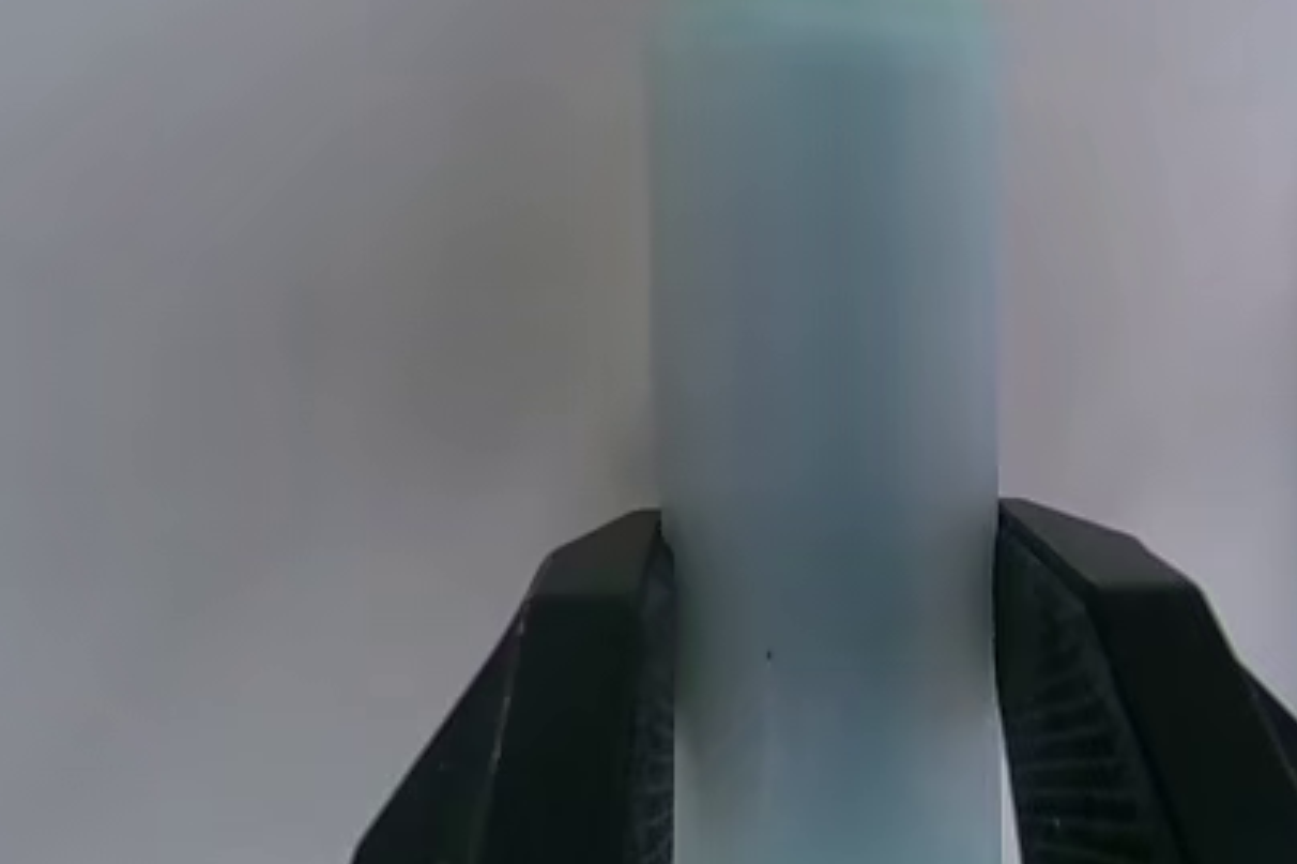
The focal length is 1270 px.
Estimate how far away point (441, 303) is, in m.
0.10
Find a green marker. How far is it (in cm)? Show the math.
Position in the image: (823, 136)
Opposite edges: (677, 563), (985, 561)
Apparent size = √((985 − 677)² + (563 − 561)²) = 308 px
Actual size ≈ 2.2 cm
Distance from the camera = focal length × actual size / apparent size = 1270 × 2.2 / 308 = 9.1 cm
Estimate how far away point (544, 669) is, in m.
0.07
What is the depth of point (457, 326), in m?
0.10
